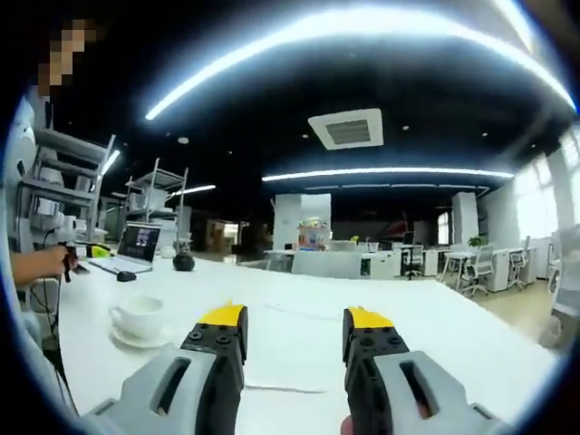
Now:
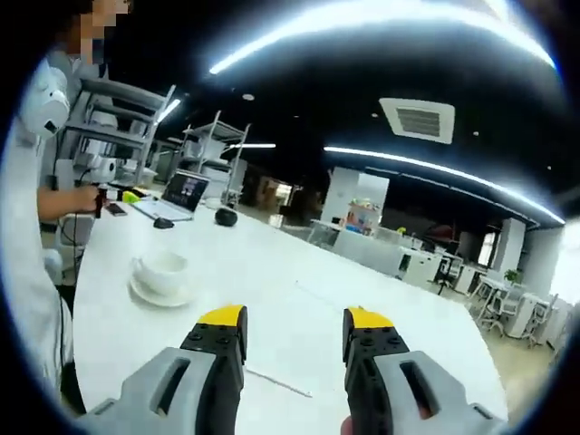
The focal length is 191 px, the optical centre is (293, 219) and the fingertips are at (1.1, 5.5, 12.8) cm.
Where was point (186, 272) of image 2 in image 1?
[163, 312]
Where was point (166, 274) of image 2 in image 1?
[146, 314]
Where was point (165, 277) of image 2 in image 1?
[146, 318]
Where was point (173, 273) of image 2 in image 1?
[152, 312]
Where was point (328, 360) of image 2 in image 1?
[321, 365]
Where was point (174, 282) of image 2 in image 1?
[155, 321]
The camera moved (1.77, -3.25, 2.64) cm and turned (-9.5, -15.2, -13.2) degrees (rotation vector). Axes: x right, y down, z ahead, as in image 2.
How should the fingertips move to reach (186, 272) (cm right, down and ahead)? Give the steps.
Match in image 1: (163, 312)
Lens distortion: too large to triangulate
Depth ~ 29.8 cm
Right of the camera ~ -19.5 cm
Down from the camera ~ 9.6 cm
Offset = (right, down, depth) - fingertips = (-19.5, 9.6, 29.8) - (1.1, 5.5, 12.8) = (-20.6, 4.1, 17.0) cm
Between the fingers? no
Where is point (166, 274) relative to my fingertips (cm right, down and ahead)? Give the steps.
Match in image 1: (146, 314)
Lens distortion: too large to triangulate
Depth ~ 26.0 cm
Right of the camera ~ -21.4 cm
Down from the camera ~ 9.2 cm
Offset = (right, down, depth) - fingertips = (-21.4, 9.2, 26.0) - (1.1, 5.5, 12.8) = (-22.5, 3.7, 13.2) cm
Between the fingers? no
